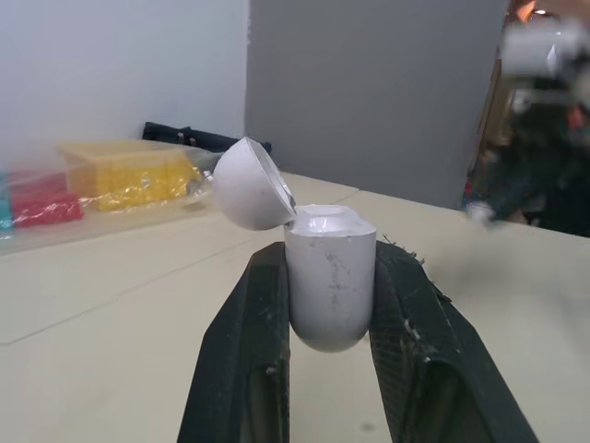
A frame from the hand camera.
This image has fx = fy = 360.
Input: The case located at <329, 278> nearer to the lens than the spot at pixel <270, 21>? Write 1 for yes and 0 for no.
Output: 1
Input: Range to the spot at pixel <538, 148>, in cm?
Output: I'd say 23.9 cm.
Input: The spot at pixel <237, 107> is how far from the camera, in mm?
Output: About 923 mm.
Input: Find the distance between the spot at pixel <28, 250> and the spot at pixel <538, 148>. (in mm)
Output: Somewhere around 466 mm.
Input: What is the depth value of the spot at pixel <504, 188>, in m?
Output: Somewhere near 0.244 m.
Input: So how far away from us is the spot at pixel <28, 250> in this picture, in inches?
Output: Estimated at 14.4 in.
